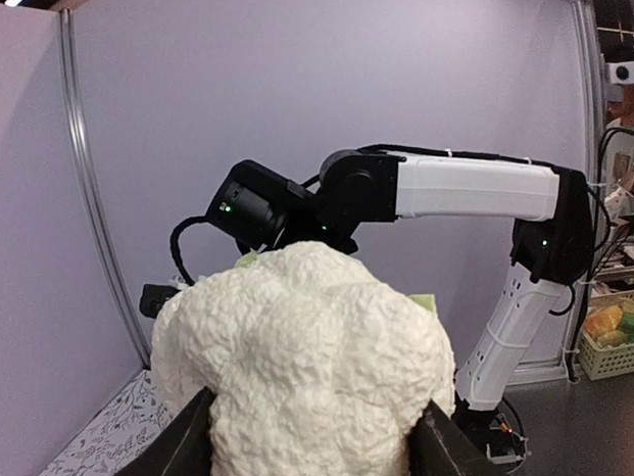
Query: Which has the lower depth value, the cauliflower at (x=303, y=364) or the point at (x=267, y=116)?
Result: cauliflower at (x=303, y=364)
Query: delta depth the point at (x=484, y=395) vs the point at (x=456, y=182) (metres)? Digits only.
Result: 0.084
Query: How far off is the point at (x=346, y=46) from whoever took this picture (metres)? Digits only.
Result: 0.514
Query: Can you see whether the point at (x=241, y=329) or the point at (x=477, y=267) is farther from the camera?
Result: point at (x=477, y=267)
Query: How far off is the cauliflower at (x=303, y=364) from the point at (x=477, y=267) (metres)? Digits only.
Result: 0.586
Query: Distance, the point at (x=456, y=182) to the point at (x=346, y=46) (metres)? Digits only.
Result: 0.354
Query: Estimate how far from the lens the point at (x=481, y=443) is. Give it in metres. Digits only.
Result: 0.374
